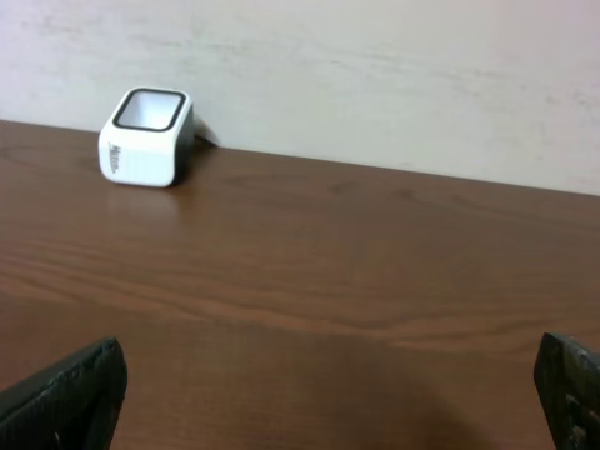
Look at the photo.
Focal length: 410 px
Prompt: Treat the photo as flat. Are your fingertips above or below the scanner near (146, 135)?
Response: The fingertips appear below the scanner near (146, 135) in the photo.

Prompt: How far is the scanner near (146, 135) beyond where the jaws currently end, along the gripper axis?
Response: About 0.380 metres.

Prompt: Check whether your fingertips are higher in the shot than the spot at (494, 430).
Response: Yes.

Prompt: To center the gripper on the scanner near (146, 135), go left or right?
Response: Left for the scanner near (146, 135).

